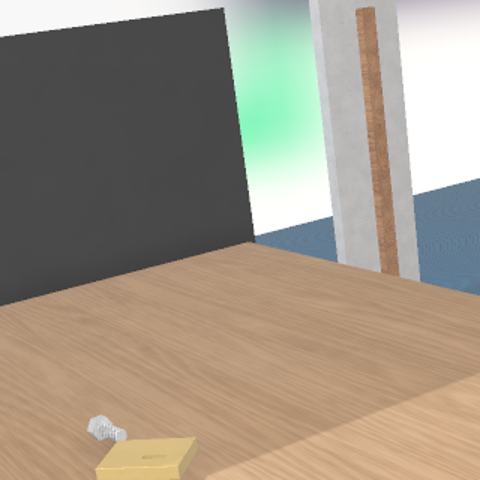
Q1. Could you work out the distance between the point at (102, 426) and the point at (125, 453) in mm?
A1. 65 millimetres

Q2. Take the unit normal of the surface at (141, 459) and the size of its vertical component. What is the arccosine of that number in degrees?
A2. 2 degrees

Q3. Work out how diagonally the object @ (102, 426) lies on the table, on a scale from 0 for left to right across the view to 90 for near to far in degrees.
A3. 51 degrees

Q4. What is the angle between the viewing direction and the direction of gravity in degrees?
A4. 78 degrees

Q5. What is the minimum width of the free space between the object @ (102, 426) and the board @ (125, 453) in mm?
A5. 9 millimetres

